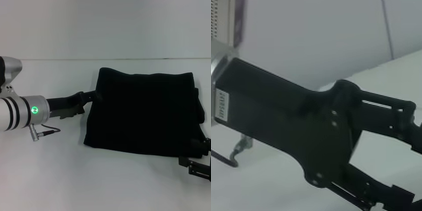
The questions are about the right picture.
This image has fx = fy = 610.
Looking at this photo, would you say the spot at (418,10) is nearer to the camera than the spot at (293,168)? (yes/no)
No
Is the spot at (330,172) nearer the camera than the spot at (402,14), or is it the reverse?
The spot at (330,172)
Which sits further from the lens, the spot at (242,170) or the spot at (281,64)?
The spot at (281,64)
